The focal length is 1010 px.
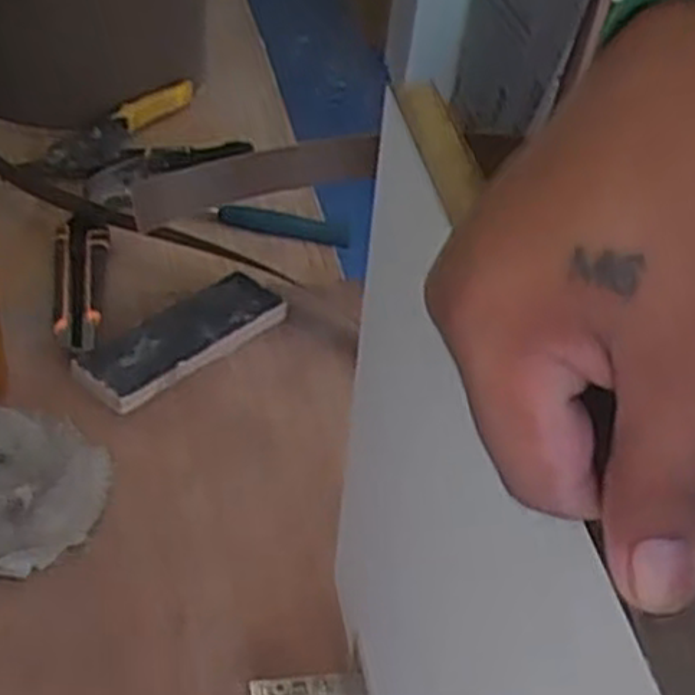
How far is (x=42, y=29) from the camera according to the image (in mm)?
1189

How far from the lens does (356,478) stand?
54.6cm

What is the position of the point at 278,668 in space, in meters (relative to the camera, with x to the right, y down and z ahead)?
(-0.042, 0.195, 0.601)

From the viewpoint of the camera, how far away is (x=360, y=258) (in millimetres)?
948

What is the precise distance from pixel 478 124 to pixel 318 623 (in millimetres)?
1626

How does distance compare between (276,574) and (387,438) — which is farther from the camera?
(276,574)

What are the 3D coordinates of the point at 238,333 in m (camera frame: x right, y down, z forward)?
(-0.086, -0.011, 0.801)

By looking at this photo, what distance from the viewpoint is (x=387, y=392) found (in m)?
0.505

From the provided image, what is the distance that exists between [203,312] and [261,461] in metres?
0.140

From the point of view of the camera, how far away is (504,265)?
0.725 feet

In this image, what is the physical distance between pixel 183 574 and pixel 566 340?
47.7 cm

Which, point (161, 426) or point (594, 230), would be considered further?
point (161, 426)

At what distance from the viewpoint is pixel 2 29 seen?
119.9 cm

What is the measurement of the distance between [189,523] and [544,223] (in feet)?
1.652

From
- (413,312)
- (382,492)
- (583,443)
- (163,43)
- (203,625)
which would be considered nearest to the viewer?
(583,443)

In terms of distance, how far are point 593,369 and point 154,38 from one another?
107.9 cm

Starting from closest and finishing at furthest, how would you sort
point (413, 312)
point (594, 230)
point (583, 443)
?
point (594, 230) → point (583, 443) → point (413, 312)

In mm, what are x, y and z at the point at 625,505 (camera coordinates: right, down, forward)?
(62, 35, 225)

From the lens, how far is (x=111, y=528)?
660 millimetres

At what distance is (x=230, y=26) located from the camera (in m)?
1.205

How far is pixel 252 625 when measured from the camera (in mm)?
627

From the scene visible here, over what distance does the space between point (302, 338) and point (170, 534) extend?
0.723 ft

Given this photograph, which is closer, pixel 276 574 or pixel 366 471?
pixel 366 471
